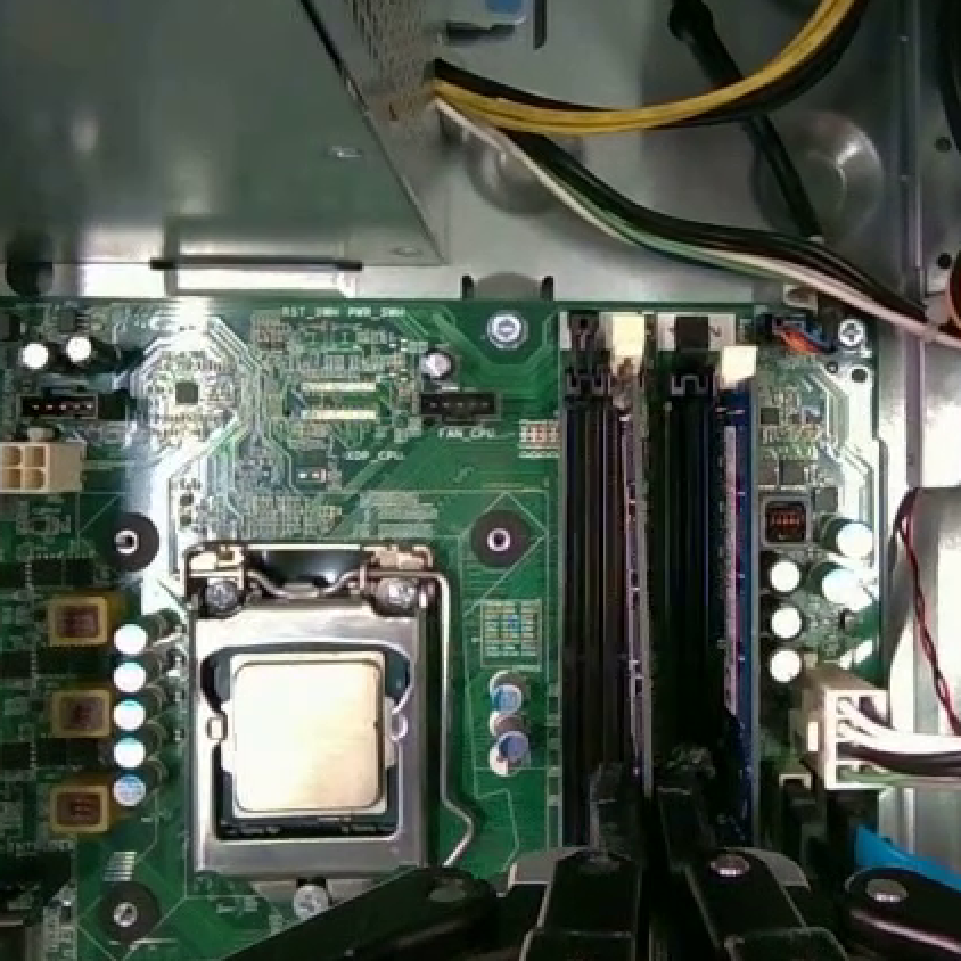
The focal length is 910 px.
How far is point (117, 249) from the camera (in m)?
0.17
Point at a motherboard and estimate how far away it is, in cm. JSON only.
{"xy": [276, 604], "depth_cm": 18.0}
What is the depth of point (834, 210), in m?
0.20
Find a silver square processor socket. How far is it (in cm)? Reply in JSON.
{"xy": [304, 748], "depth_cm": 17.9}
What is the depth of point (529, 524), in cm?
18.8
